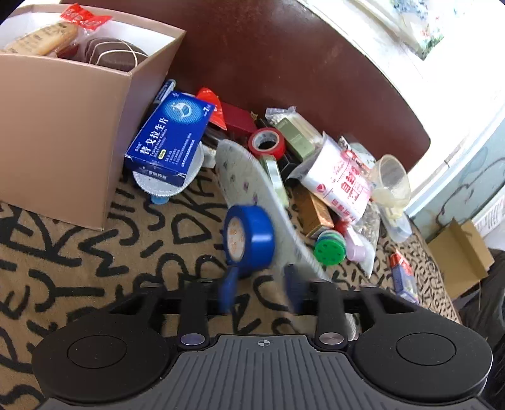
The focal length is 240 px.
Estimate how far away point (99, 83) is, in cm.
7.3
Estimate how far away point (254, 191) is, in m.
0.185
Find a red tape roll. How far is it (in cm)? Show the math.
Position in the image: (265, 137)
Edges: (248, 140), (285, 145)
Span in the image = sqrt((285 - 248)**2 + (145 - 140)**2) = 37 px
True span ~ 4.8 cm
Distance from the camera = focal length * true span / span in the image = 240 * 4.8 / 37 = 31.1 cm
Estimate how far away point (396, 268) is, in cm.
36.1
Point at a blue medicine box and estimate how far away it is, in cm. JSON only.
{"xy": [162, 151], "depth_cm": 18.1}
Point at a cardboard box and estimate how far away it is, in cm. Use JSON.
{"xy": [71, 118], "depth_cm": 7.9}
